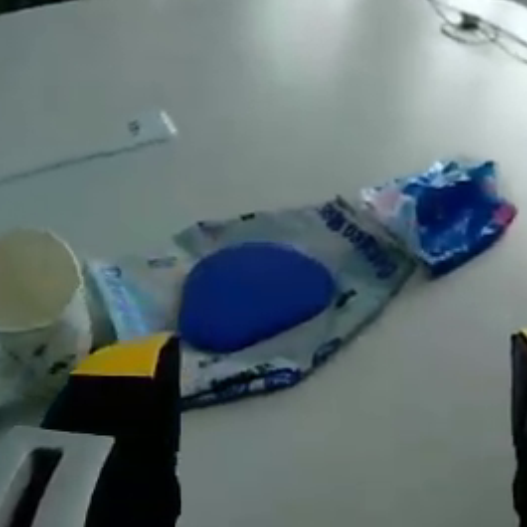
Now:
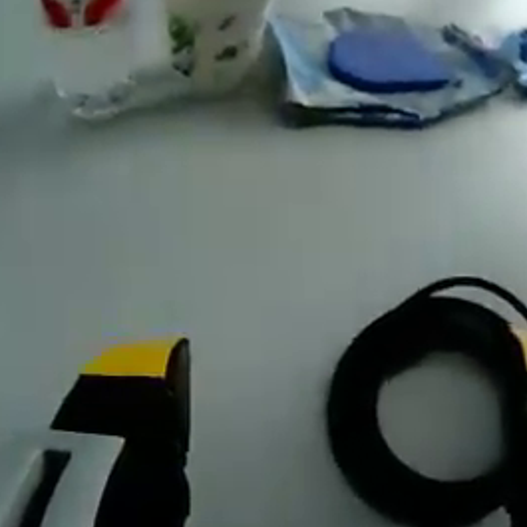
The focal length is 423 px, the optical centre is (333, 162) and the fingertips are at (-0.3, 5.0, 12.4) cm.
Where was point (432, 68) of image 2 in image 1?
[310, 287]
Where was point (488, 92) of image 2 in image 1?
[379, 302]
